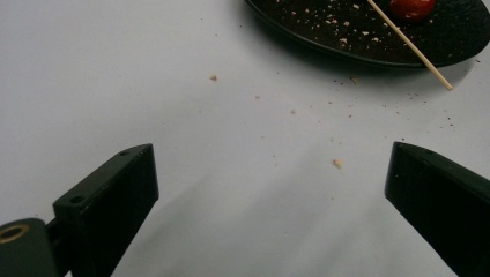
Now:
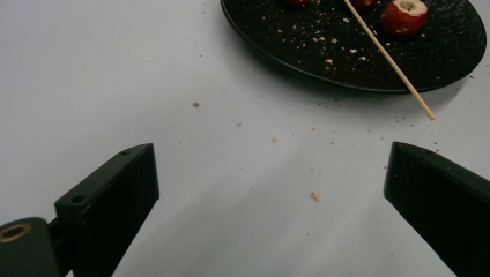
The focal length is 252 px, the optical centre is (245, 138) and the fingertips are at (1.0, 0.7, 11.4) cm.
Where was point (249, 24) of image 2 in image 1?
[264, 5]
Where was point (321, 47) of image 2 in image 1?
[335, 29]
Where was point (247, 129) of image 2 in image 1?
[266, 102]
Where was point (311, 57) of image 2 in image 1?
[326, 36]
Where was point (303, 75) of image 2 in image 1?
[321, 49]
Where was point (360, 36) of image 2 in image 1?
[370, 21]
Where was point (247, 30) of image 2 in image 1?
[264, 9]
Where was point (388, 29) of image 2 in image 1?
[398, 14]
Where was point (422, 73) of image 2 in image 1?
[433, 52]
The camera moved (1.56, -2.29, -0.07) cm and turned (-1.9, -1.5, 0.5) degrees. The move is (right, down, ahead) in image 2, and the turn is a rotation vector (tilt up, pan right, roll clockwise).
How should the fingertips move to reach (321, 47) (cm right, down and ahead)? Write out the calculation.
In image 1: (335, 29)
Lens distortion: small
Without the rotation = (335, 29) rotated by (1.9, 1.5, -0.5) degrees = (343, 17)
Parallax in y = 17 - 47 = -30 px
Pixels from centre = 17 - 138 = -121 px
Depth = (focal length · move down - pixels from centre · move ahead) / parallax = (252 · (-2.29) - (-121) · (-0.07)) / (-30) = (-577.08 - 8.47) / (-30) = -585.55 / (-30) = 19.5 cm
Right of the camera = (x - centre x) · depth / focal length = (321 - 245) · 19.5 / 252 = 5.9 cm
Down from the camera = (y - centre y) · depth / focal length = (47 - 138) · 19.5 / 252 = -7.0 cm
From the fingertips = (right, down, depth) - fingertips = (5.9, -7.0, 19.5) - (1.0, 0.7, 11.4) = (4.9, -7.7, 8.1) cm
Between the fingers? no
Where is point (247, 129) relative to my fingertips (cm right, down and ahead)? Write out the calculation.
In image 1: (266, 102)
Lens distortion: small
Without the rotation = (266, 102) rotated by (1.9, 1.5, -0.5) degrees = (272, 93)
Parallax in y = 93 - 129 = -36 px
Pixels from centre = 93 - 138 = -45 px
Depth = (focal length · move down - pixels from centre · move ahead) / parallax = (252 · (-2.29) - (-45) · (-0.07)) / (-36) = (-577.08 - 3.15) / (-36) = -580.23 / (-36) = 16.1 cm
Right of the camera = (x - centre x) · depth / focal length = (247 - 245) · 16.1 / 252 = 0.1 cm
Down from the camera = (y - centre y) · depth / focal length = (129 - 138) · 16.1 / 252 = -0.6 cm
From the fingertips = (right, down, depth) - fingertips = (0.1, -0.6, 16.1) - (1.0, 0.7, 11.4) = (-0.9, -1.3, 4.7) cm
Between the fingers? no
